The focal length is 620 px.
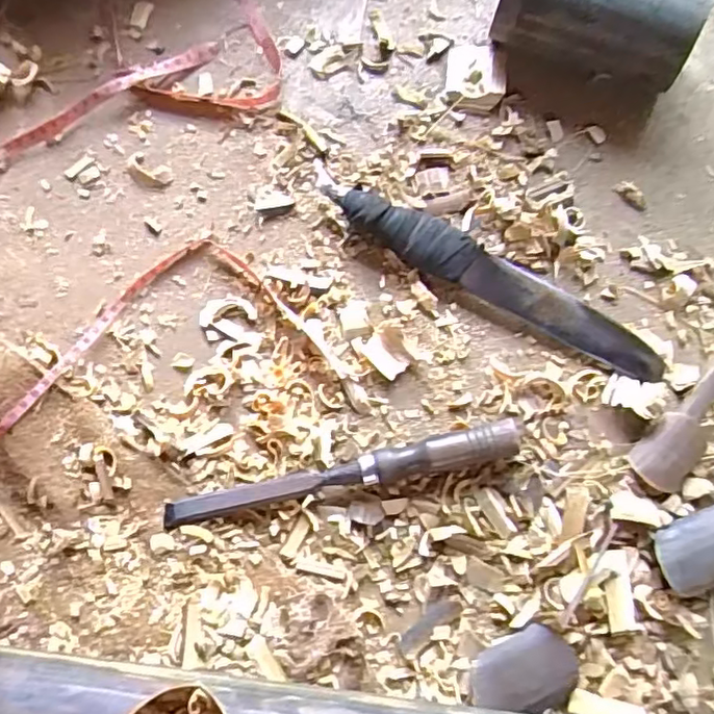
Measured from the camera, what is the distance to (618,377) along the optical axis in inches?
17.56

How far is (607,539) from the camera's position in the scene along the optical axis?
41.4 centimetres

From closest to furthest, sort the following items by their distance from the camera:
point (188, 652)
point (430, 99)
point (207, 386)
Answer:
point (188, 652)
point (207, 386)
point (430, 99)

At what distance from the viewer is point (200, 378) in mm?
446

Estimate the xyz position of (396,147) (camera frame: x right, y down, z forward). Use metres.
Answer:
(0.030, -0.163, 0.486)

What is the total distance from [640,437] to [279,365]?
25.8cm

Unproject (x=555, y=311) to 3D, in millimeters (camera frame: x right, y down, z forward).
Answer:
(142, -33, 448)

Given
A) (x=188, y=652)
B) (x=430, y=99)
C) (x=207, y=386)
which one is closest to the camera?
(x=188, y=652)

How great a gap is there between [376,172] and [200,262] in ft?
0.495

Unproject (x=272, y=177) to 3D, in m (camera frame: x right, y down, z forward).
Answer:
(-0.065, -0.139, 0.481)

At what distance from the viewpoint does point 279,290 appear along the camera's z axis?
0.457 metres

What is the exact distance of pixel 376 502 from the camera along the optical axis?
16.81 inches

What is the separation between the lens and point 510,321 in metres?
0.457

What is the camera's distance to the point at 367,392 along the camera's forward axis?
44.7 cm

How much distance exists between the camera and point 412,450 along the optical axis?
0.421m

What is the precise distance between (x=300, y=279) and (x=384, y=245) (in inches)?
2.65

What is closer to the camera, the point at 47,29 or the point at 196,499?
the point at 196,499

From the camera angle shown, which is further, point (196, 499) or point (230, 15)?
point (230, 15)

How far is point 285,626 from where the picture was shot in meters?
0.401

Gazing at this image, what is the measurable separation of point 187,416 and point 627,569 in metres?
0.315

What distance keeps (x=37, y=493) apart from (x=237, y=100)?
12.85 inches

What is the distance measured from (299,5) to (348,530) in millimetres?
420

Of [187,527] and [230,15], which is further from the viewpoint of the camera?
[230,15]
